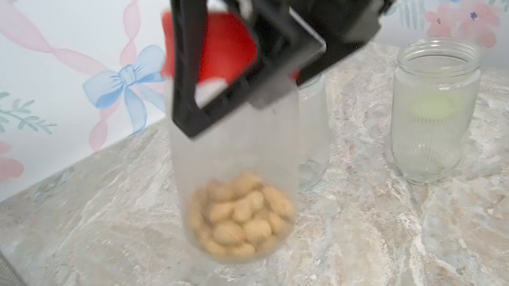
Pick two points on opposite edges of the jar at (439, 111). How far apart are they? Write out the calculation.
Real size: about 7.5 cm
Edge pixels: (392, 108), (472, 114)
Size in the image = sqrt((472 - 392)^2 + (114 - 108)^2) = 80 px
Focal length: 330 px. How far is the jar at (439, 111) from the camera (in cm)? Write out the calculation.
Distance from the camera = focal length * real size / size in the image = 330 * 7.5 / 80 = 30.9 cm
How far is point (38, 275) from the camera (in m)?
0.346
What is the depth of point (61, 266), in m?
0.353
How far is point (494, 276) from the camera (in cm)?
28.2
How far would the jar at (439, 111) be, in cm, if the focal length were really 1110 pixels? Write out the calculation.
Distance from the camera = focal length * real size / size in the image = 1110 * 7.5 / 80 = 104.1 cm
